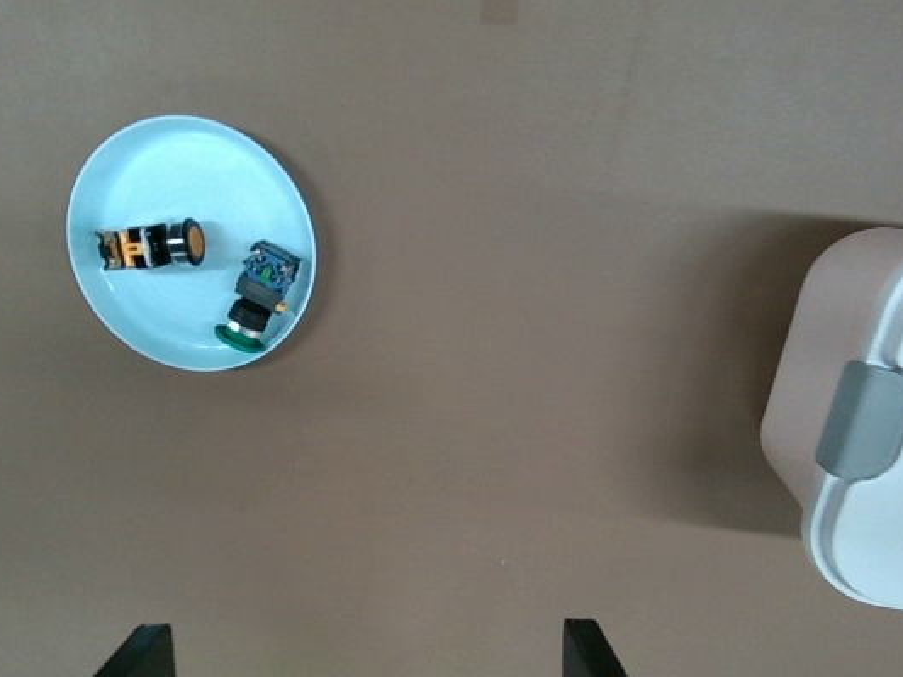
Operator: Suppose the picture is shown in a mirror. Does the green cap located at [258, 294] then appear on the right?
A: yes
B: no
Robot: A
Operator: If the camera image is displayed rotated a half-turn, which side, right or left, would the orange switch be on relative to the handle?
A: right
B: left
Robot: A
Operator: Would panning the wrist camera slightly right bring the handle nearer the image centre?
A: yes
B: no
Robot: A
